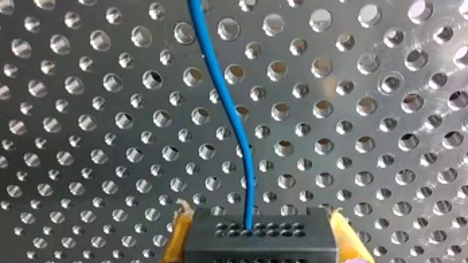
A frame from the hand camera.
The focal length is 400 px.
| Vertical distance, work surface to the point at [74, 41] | 0.0 centimetres |
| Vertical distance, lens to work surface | 18.3 centimetres |
